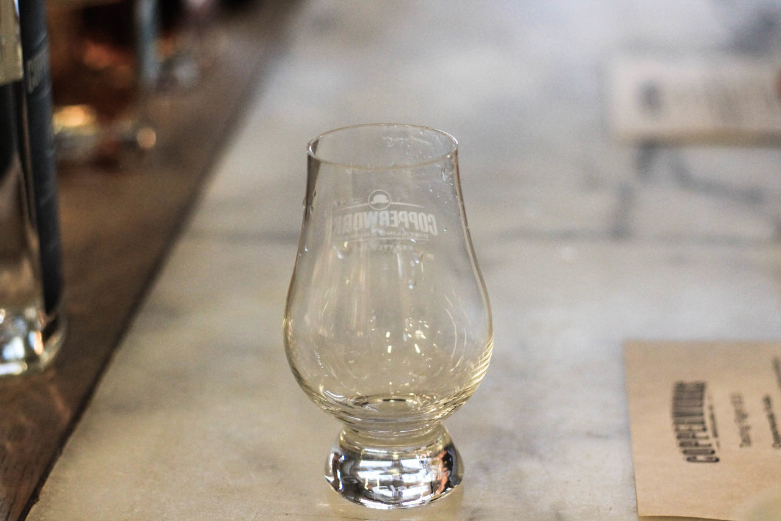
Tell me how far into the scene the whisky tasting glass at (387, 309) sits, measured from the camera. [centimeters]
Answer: roughly 44.0 cm
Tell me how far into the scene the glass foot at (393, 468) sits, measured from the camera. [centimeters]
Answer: roughly 44.9 cm
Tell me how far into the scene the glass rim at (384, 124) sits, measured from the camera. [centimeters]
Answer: roughly 45.6 cm
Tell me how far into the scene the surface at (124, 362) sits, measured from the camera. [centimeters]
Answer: roughly 55.0 cm
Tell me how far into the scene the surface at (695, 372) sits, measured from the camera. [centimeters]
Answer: roughly 53.0 cm
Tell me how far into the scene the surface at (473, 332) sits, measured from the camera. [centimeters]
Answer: roughly 44.3 cm
